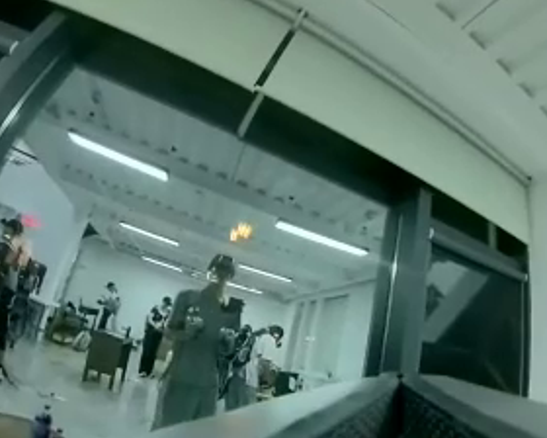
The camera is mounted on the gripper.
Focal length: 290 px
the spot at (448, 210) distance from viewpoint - 123.5 cm.
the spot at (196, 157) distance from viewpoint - 325.1 cm.
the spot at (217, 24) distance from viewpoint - 104.8 cm.
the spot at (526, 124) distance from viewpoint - 116.7 cm.
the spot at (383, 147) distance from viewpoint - 109.4 cm.
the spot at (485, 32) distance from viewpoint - 105.4 cm.
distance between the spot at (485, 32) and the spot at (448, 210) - 95.2 cm.
